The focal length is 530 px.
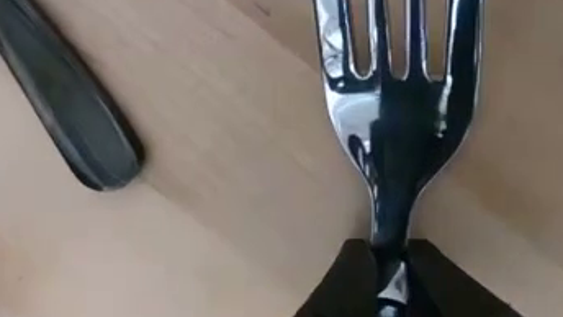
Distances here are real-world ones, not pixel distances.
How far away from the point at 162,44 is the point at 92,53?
1.2 centimetres

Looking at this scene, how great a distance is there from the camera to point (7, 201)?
108 millimetres

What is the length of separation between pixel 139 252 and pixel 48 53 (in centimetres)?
3.8

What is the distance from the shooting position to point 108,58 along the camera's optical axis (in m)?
0.089

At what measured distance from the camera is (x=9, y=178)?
0.344 feet

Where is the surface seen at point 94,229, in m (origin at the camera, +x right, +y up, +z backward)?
(-0.034, -0.013, -0.103)

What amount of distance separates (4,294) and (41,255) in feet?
0.058

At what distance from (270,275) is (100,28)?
5.0 cm

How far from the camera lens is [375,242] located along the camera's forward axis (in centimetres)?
9.9

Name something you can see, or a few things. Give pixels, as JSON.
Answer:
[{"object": "red-handled fork", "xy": [401, 118]}]

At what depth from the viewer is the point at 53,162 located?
100 mm

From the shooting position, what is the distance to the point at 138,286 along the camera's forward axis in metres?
0.106

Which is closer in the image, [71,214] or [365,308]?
[365,308]

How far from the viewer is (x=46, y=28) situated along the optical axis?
9.1 cm

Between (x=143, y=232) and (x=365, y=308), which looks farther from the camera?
(x=143, y=232)

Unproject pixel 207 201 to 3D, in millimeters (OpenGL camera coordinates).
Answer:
(-13, -8, -94)

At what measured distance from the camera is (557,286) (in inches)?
3.59
